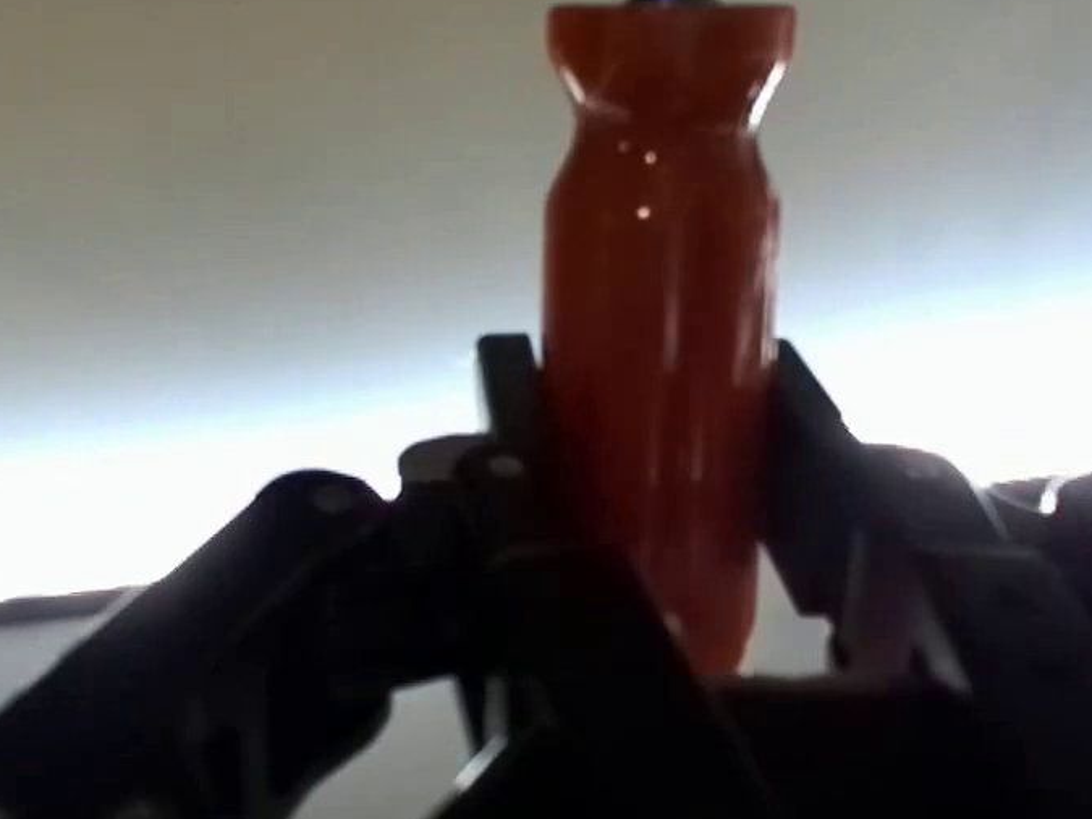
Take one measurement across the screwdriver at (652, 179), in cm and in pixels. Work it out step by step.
Real span ≈ 2.5 cm
Edge pixels: (559, 174), (769, 186)
Span in the image = sqrt((769 - 559)^2 + (186 - 174)^2) = 210 px
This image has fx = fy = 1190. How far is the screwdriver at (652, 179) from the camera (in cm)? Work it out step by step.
Distance from the camera = focal length * real span / span in the image = 1190 * 2.5 / 210 = 14.2 cm
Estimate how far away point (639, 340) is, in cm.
14.1
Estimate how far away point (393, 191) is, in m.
0.492
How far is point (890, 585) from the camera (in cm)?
11.0
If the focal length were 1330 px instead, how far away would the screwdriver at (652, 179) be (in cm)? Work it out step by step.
Distance from the camera = focal length * real span / span in the image = 1330 * 2.5 / 210 = 15.8 cm
